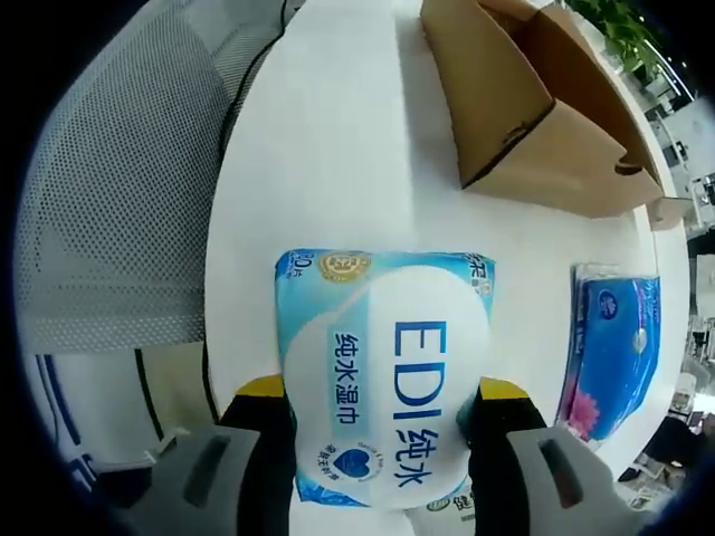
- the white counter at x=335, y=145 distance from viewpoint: 5.4 inches
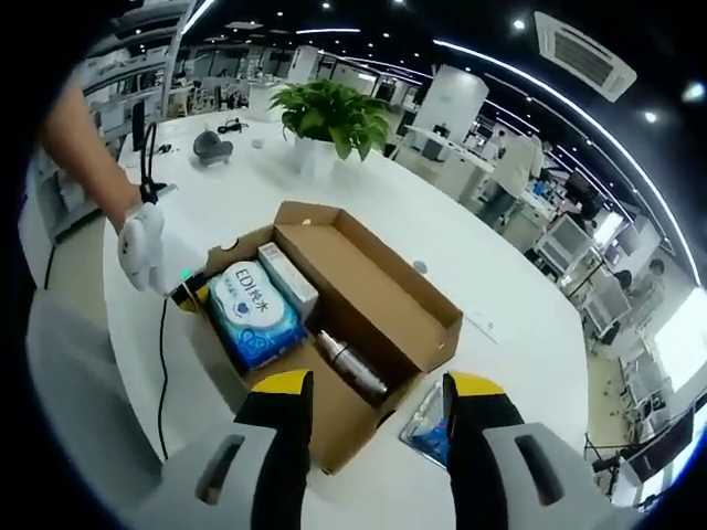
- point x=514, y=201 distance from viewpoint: 91.3 inches
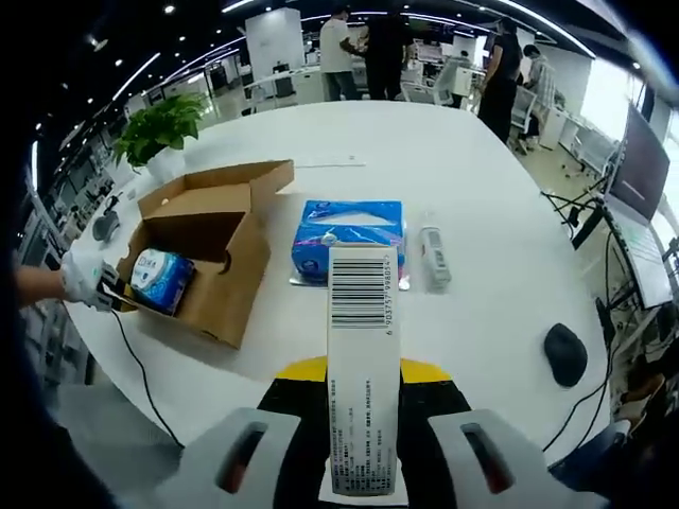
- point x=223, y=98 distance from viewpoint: 144.2 inches
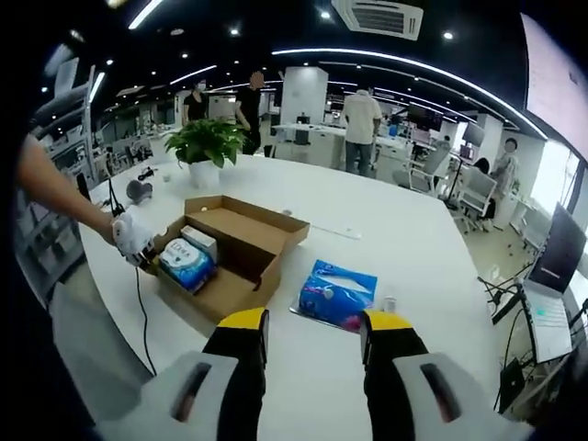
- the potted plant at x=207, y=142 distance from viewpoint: 26.0 inches
